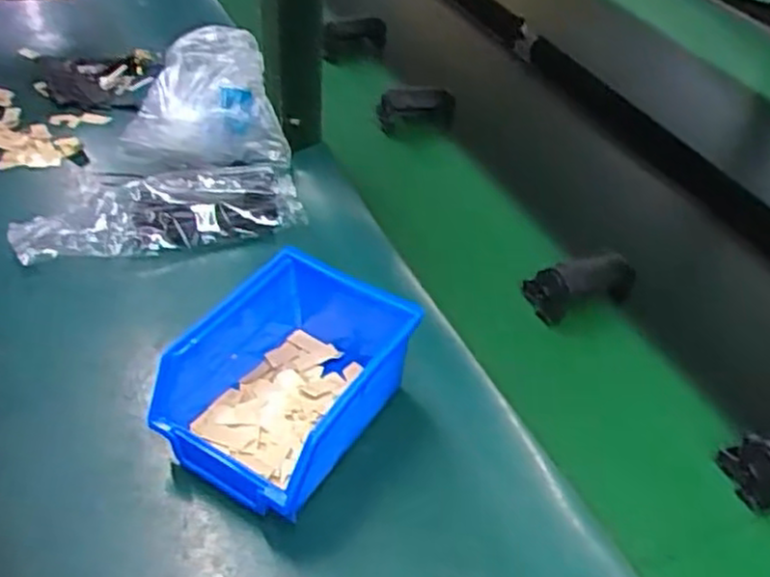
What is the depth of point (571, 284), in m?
0.559
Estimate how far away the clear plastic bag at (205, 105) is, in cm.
68.0
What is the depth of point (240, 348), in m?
0.444
